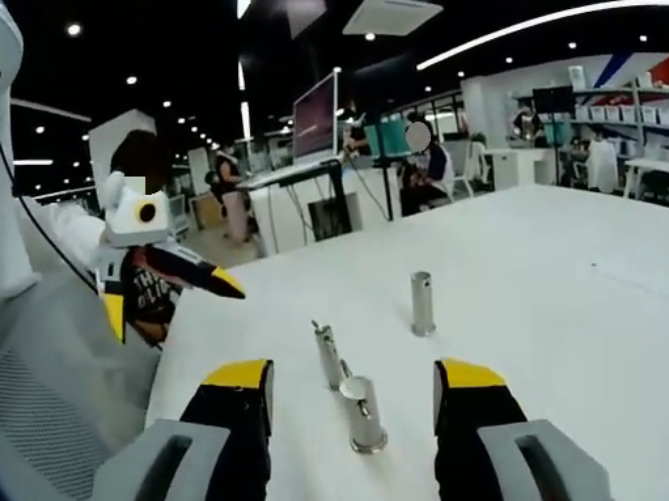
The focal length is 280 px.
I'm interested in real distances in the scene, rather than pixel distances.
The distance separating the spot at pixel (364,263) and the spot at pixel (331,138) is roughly 392 millimeters.
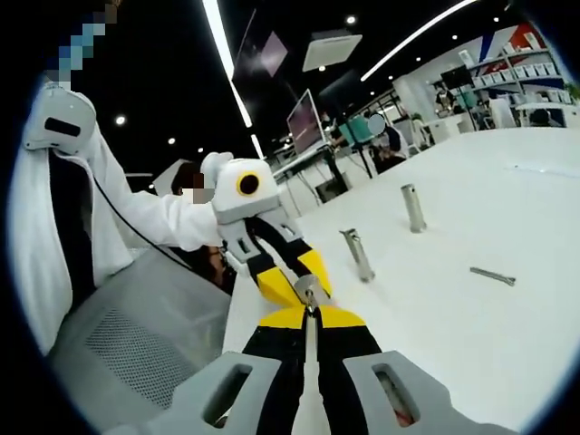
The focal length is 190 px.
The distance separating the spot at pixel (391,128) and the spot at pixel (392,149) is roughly 290 millimeters.
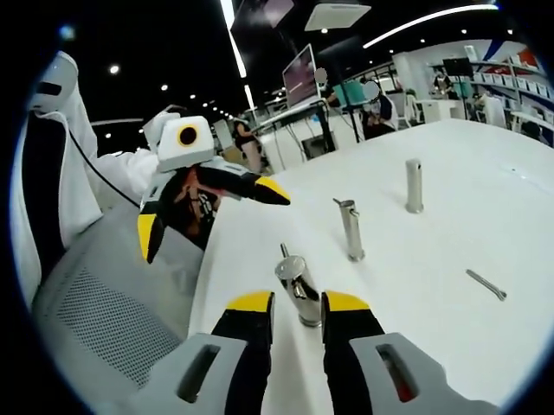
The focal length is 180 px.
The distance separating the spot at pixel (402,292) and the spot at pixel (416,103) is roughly 3766 millimeters.
